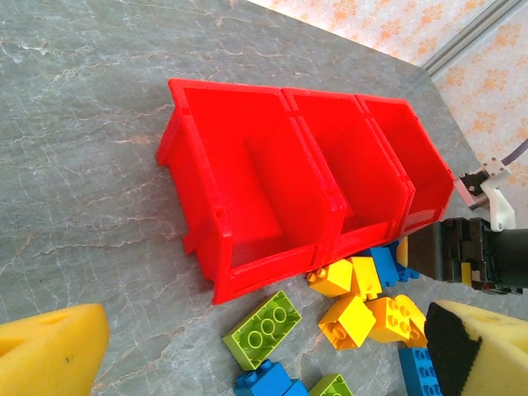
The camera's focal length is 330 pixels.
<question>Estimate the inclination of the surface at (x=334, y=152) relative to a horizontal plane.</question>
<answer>~86 degrees</answer>
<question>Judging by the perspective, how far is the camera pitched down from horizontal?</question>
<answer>~48 degrees</answer>
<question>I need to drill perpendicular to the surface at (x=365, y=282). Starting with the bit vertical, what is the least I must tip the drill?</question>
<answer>~1 degree</answer>
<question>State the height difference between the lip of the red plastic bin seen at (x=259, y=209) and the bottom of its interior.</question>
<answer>~7.7 cm</answer>
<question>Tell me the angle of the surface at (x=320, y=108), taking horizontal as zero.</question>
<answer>~83 degrees</answer>
